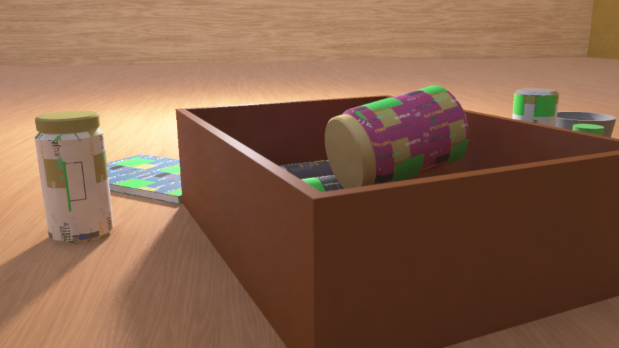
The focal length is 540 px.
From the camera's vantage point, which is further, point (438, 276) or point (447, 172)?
point (447, 172)

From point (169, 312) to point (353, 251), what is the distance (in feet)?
0.58

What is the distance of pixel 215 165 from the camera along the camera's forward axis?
497 mm

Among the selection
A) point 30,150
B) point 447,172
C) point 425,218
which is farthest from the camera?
point 30,150

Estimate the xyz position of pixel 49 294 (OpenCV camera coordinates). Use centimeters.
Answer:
(-21.6, 10.0, 44.8)

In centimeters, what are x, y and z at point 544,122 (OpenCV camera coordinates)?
(29.4, -6.4, 67.4)

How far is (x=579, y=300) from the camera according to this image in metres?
0.42

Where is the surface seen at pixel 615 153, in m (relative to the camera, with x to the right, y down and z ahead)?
(0.227, -0.015, 0.400)

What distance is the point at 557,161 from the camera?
14.90 inches

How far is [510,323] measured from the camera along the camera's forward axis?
0.39m

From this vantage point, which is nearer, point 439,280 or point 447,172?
point 439,280

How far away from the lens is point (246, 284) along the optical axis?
1.469 ft

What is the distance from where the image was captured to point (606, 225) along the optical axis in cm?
40.9

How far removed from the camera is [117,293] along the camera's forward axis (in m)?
0.45

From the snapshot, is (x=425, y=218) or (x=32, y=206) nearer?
(x=425, y=218)

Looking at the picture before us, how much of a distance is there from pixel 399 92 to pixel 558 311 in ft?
4.97

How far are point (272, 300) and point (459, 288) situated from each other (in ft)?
0.43

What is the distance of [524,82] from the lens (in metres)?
2.16

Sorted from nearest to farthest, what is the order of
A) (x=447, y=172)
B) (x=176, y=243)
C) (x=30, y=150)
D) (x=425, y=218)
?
1. (x=425, y=218)
2. (x=176, y=243)
3. (x=447, y=172)
4. (x=30, y=150)

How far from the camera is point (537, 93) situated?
66.8 centimetres

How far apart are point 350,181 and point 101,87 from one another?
6.012ft

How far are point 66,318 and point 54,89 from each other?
1885 mm

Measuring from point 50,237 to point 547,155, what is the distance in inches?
19.71
